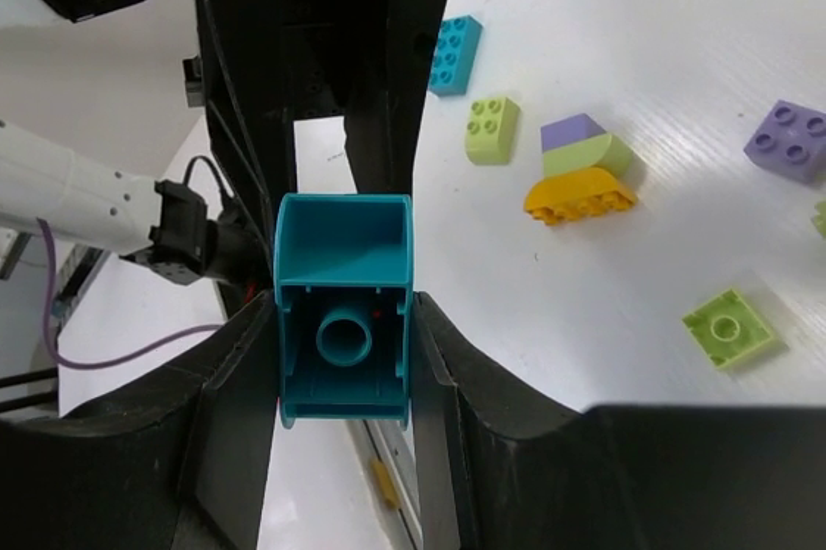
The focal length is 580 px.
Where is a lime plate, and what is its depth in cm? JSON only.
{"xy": [726, 325], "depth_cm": 29.4}
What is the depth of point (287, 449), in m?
0.530
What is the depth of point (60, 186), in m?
0.460
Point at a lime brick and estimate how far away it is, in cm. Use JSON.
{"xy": [491, 127], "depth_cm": 43.1}
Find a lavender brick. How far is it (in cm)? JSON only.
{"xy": [794, 140], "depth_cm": 29.2}
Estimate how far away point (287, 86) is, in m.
0.172
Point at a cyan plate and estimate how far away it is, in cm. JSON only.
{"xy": [456, 53], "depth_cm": 48.3}
